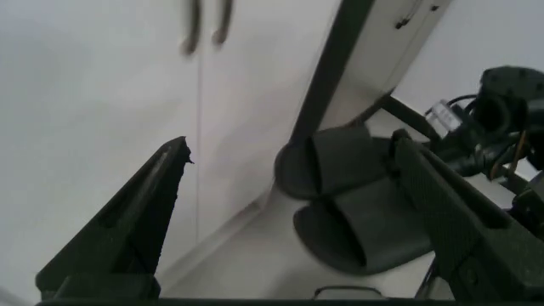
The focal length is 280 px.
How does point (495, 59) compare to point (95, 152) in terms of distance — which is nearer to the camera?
point (95, 152)

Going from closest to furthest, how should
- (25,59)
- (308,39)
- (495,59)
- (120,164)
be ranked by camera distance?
(25,59) → (120,164) → (308,39) → (495,59)

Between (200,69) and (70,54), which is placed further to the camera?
(200,69)

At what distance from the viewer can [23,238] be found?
19.0cm

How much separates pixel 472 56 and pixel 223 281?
45.11 inches

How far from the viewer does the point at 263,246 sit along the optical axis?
79.9 centimetres

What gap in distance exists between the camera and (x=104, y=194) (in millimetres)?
228

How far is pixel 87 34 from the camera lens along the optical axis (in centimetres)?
16.3

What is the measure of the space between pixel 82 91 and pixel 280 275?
700 mm

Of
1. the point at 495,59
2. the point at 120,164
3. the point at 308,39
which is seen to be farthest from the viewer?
the point at 495,59

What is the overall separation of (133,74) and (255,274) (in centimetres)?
66.6

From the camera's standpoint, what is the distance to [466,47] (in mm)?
1012

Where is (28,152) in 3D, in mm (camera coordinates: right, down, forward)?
(-147, -3, 167)

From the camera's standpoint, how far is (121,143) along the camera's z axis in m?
0.217

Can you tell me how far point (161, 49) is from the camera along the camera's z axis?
0.680ft

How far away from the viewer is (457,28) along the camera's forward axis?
999mm

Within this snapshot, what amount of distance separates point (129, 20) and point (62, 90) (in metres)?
0.061

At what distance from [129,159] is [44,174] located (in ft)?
0.196

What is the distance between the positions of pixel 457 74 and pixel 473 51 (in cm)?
9.6

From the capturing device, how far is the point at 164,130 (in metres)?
0.248

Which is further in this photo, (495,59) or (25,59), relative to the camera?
(495,59)

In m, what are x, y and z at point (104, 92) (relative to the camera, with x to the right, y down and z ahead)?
(-0.113, -0.044, 0.187)

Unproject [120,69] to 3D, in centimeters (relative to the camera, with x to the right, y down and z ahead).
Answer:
(-10.3, -6.0, 18.9)
